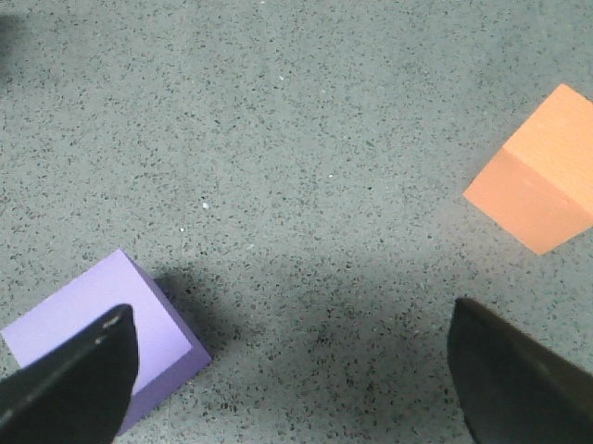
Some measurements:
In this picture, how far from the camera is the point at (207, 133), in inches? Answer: Looks like 12.2 inches.
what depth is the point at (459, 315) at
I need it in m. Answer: Close to 0.104 meters.
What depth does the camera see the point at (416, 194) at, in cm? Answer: Close to 29.8 centimeters.
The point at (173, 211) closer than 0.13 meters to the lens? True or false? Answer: false
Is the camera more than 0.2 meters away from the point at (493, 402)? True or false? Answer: false
